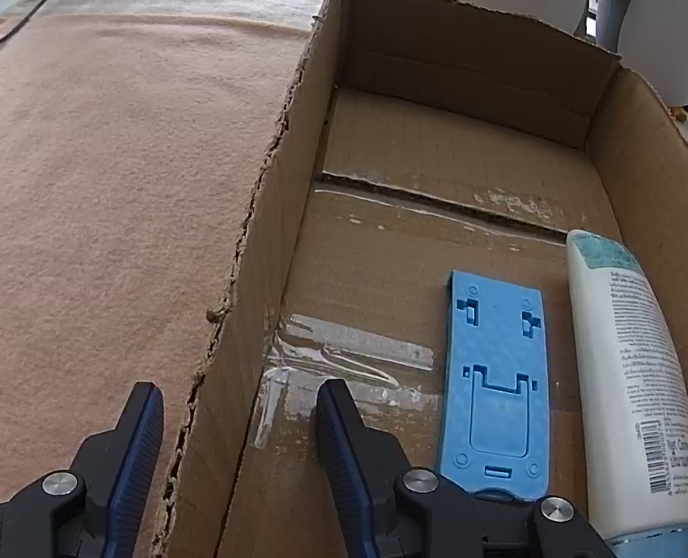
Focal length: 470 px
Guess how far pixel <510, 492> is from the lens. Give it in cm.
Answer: It's roughly 12 cm from the lens.
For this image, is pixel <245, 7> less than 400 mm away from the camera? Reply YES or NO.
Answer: YES.
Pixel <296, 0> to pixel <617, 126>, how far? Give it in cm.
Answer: Roughly 26 cm.
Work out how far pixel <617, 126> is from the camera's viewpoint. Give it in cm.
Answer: I'd say 22 cm.
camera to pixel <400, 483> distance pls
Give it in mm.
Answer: Maybe 81 mm.
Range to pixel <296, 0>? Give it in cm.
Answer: It's 33 cm away.
